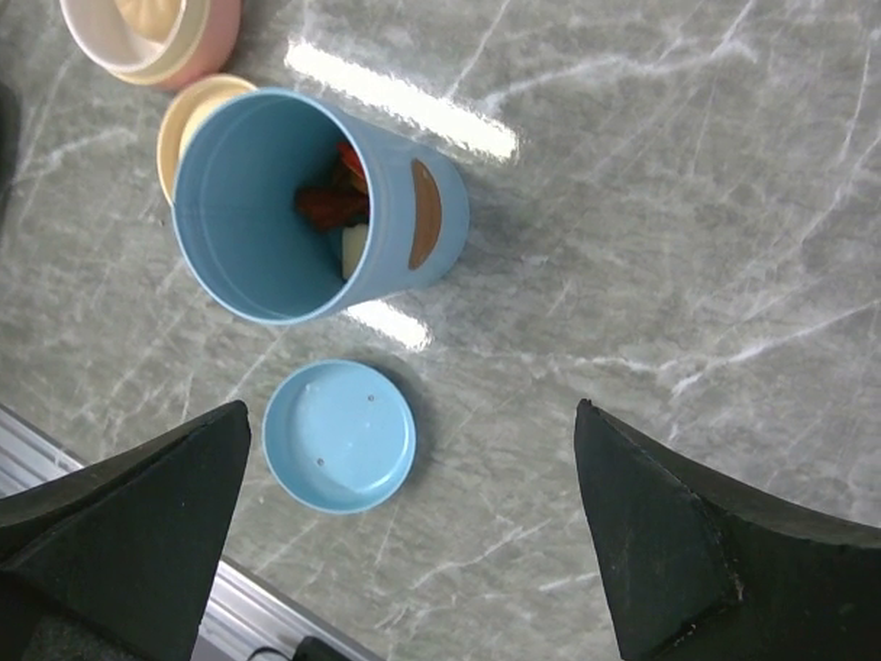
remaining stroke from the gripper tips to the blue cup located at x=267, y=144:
19.4 centimetres.
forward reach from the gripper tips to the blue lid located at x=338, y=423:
14.9 centimetres.
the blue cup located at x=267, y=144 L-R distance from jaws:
Left by 8.2 centimetres.
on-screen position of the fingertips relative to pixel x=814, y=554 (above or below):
Above.
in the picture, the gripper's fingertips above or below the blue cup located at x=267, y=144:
Below.
